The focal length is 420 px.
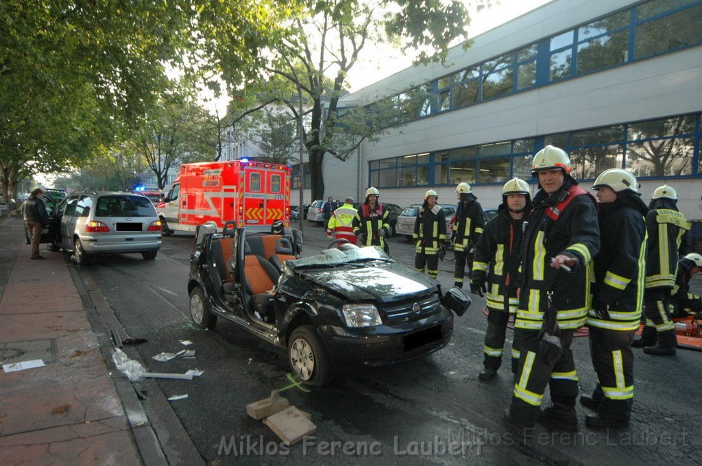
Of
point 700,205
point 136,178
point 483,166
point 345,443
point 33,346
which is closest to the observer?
point 345,443

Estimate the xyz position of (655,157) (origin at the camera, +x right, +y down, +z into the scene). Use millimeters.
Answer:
(9911, -2442, 13547)

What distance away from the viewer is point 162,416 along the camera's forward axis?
316cm

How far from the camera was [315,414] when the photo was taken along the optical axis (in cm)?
317

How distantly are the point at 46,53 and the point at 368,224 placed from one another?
23.1 feet

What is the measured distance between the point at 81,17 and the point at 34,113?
15.2 feet

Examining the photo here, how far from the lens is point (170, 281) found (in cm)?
818

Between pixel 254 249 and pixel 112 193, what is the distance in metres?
6.39

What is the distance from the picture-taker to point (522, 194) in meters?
3.89

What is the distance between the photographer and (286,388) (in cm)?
361

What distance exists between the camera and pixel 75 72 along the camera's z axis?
9.77 metres

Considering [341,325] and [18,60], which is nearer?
[341,325]

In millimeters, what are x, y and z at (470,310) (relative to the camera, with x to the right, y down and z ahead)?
(1790, 1154, 6230)

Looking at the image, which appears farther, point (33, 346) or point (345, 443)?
point (33, 346)

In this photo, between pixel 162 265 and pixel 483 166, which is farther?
pixel 483 166

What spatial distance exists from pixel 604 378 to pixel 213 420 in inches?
113

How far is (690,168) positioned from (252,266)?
14161 millimetres

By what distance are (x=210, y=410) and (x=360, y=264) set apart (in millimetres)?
1885

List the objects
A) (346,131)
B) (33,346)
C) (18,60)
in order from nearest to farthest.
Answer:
(33,346), (18,60), (346,131)

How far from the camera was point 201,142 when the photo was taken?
33312 mm

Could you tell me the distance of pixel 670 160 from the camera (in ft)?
43.4

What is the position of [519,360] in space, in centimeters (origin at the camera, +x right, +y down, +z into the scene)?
(119, 90, 293)

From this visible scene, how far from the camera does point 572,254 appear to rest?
257cm
